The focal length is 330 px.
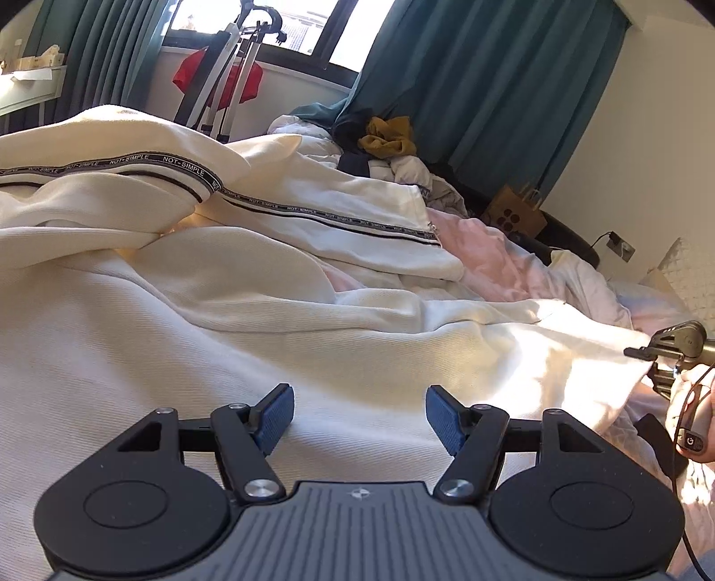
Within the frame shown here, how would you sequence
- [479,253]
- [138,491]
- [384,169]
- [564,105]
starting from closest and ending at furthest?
1. [138,491]
2. [479,253]
3. [384,169]
4. [564,105]

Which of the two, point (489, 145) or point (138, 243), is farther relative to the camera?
point (489, 145)

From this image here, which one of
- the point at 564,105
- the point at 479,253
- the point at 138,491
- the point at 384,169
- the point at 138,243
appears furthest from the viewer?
the point at 564,105

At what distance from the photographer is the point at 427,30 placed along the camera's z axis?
1096 mm

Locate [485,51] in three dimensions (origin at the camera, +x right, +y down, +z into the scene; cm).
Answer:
(61.9, -130.7, 121.6)

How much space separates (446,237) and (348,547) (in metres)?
0.576

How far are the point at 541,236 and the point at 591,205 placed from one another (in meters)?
0.439

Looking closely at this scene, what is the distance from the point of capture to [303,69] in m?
1.286

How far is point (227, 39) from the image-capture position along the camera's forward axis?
57.2 centimetres

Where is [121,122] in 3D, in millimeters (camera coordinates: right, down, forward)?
(-205, -160, 192)

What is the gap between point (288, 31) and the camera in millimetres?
1194

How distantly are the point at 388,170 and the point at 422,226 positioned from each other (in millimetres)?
681

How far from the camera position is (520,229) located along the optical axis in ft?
5.307

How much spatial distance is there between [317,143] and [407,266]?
846mm

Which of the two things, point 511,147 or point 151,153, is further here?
point 511,147

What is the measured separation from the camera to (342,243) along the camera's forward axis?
427 mm

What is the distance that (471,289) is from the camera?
0.510 m

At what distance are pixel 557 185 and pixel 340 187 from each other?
1.929m

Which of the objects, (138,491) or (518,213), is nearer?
(138,491)

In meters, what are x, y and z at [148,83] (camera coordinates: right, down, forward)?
(-1.003, -1.063, 1.036)

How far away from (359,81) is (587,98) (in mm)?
1533

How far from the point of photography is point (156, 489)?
52mm

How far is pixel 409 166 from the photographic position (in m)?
1.112
